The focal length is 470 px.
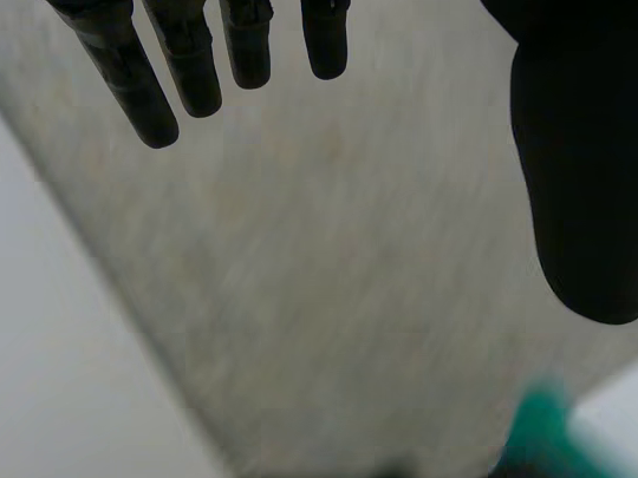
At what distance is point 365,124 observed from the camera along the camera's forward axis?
1.770 feet

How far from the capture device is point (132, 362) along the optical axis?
53.6cm

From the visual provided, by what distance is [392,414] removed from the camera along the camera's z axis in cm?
53.1

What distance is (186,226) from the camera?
21.72 inches

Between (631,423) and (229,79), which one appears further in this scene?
(229,79)

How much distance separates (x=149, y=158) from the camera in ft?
1.824

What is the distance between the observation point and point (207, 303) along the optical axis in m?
0.548

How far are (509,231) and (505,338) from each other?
12.3 centimetres

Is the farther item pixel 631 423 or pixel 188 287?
pixel 188 287

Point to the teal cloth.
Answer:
(549,439)

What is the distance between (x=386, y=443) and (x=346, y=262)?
0.215m

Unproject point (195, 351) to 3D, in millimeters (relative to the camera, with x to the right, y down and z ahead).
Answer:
(-144, 132, 548)

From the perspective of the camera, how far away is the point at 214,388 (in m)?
0.546

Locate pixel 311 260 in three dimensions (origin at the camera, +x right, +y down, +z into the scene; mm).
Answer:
(-8, 25, 540)

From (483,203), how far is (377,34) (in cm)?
23.4

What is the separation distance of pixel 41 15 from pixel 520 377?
709mm

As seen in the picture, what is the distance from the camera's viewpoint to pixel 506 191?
527 mm
